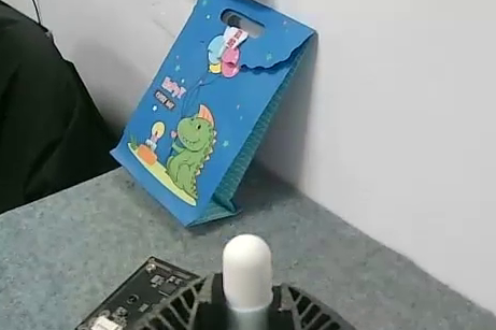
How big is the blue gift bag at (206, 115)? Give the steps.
Physical size ≈ 27.5 cm
Edge pixels: (162, 204), (262, 5)
Size in pixels = √((262 - 162)² + (204 - 5)²) = 223 px
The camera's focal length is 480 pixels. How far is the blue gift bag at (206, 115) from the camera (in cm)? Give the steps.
Depth = focal length · physical size / size in pixels = 480 · 27.5 / 223 = 59.2 cm
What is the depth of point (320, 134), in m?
0.604
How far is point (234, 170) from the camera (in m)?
0.596
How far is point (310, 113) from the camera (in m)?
0.602
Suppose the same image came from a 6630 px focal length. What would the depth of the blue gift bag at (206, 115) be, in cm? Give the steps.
Depth = focal length · physical size / size in pixels = 6630 · 27.5 / 223 = 817.6 cm
